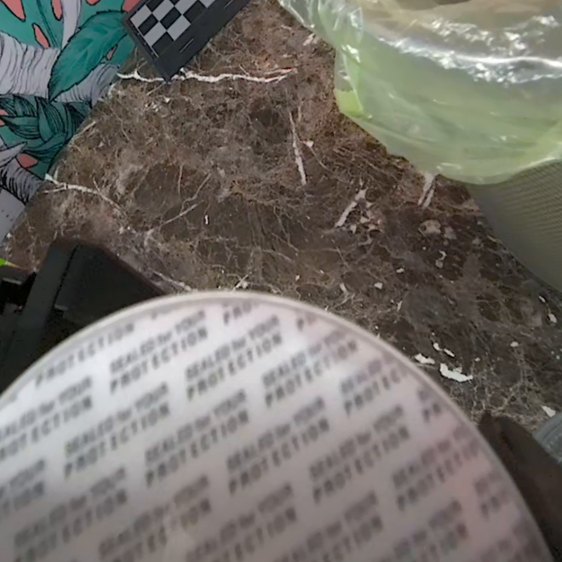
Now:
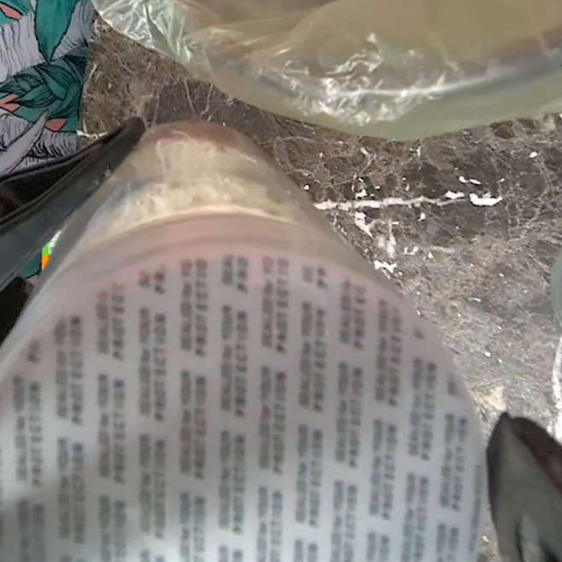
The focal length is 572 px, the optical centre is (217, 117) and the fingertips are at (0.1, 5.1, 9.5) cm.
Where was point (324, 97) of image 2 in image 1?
[473, 61]
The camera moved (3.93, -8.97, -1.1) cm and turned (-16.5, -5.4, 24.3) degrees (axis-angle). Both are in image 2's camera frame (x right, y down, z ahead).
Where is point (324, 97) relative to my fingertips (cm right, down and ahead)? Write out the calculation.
Match in image 1: (473, 61)
Lens distortion: small
With the camera's turn undone = (473, 61) rotated by (16.5, 5.4, -24.3) degrees = (479, -251)
Disparity in y = -251 - 97 = -348 px
Pixels from centre = -251 - 117 = -368 px
Depth = (focal length * move down - pixels from centre * move ahead) / disparity = (572 * (-8.97) - (-368) * (-1.1)) / (-348) = (-5130.84 - 404.8) / (-348) = -5535.64 / (-348) = 15.9 cm
Right of the camera = (x - centre x) * depth / focal length = (324 - 217) * 15.9 / 572 = 3.0 cm
Down from the camera = (y - centre y) * depth / focal length = (97 - 117) * 15.9 / 572 = -0.6 cm
Offset = (right, down, depth) - fingertips = (3.0, -0.6, 15.9) - (0.1, 5.1, 9.5) = (2.9, -5.7, 6.4) cm
Would closing now pinch that exact spot? no
